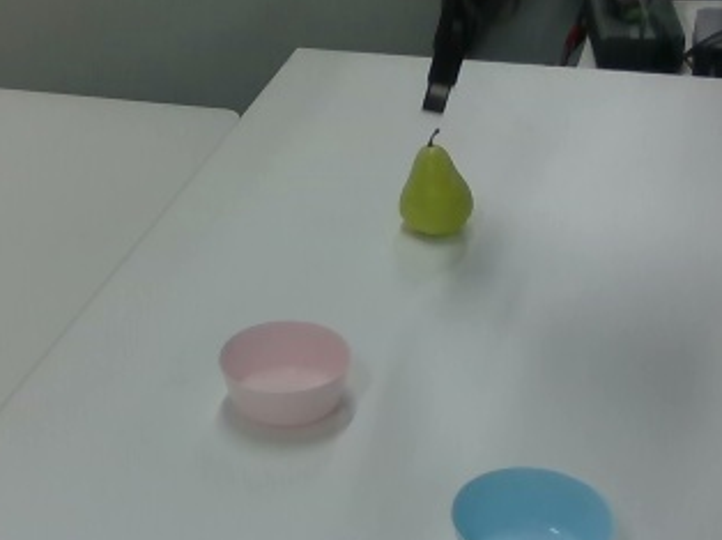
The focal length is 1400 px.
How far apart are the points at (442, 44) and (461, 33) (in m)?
0.019
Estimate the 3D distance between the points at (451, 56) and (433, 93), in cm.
5.4
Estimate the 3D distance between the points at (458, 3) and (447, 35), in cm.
3.5
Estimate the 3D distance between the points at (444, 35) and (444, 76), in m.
0.042
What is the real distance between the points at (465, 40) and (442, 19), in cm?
5.3
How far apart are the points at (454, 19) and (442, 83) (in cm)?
5.8
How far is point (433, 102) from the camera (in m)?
1.338
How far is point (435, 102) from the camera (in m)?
1.338
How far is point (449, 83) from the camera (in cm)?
130.1
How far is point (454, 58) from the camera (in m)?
1.284
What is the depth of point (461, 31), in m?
1.269
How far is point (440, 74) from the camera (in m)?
1.302
